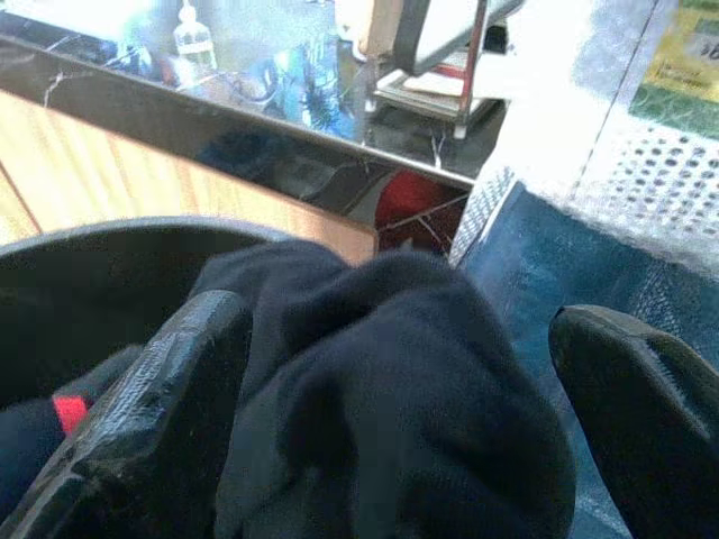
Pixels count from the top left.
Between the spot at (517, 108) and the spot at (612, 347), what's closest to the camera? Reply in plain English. Comparing how far the spot at (517, 108) and the spot at (612, 347) are from the camera, the nearer is the spot at (612, 347).
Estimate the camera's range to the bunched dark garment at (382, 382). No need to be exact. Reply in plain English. From where the picture was taken, the bunched dark garment at (382, 382) is about 94mm away.
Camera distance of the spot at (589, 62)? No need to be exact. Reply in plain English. Measured from the camera, the spot at (589, 62) is 214mm away.
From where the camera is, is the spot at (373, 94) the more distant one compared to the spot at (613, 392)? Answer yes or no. Yes
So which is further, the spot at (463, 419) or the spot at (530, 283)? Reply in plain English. Between the spot at (530, 283) and the spot at (463, 419), the one that lies farther from the camera is the spot at (530, 283).
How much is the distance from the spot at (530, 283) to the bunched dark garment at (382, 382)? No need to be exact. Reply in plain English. The spot at (530, 283) and the bunched dark garment at (382, 382) are 265mm apart.
